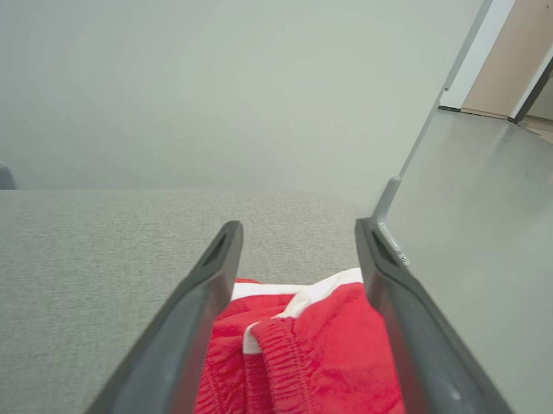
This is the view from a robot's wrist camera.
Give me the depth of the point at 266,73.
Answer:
Approx. 55.8 cm
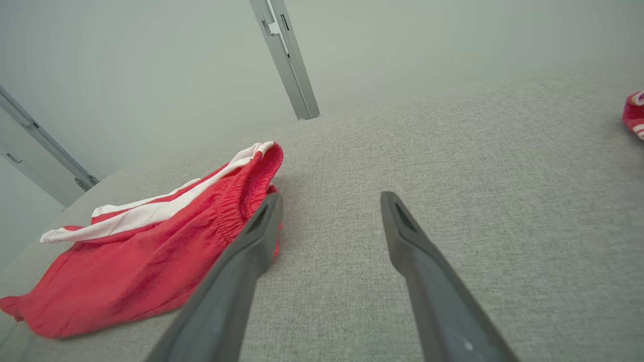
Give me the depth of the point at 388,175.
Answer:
Approx. 23.4 cm
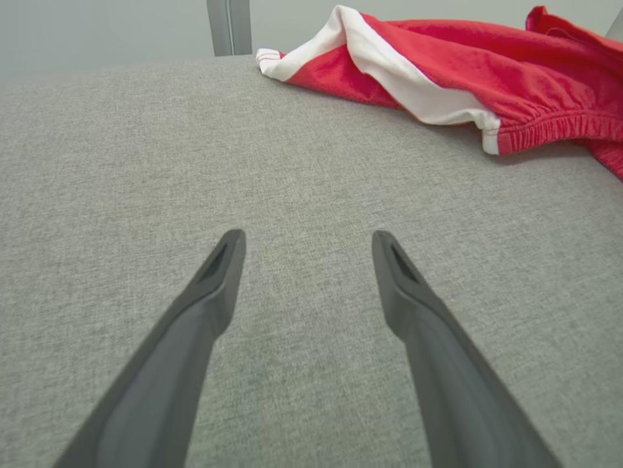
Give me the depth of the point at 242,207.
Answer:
Approx. 16.4 cm
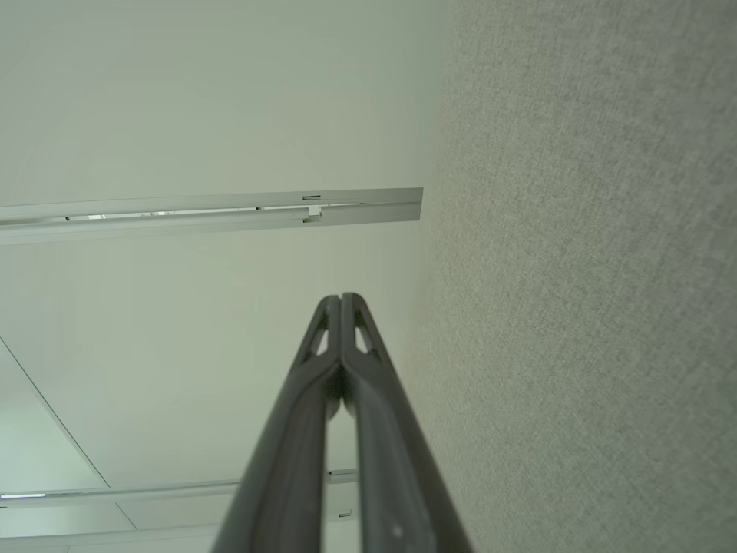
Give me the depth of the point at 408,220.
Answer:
Approx. 79.0 cm
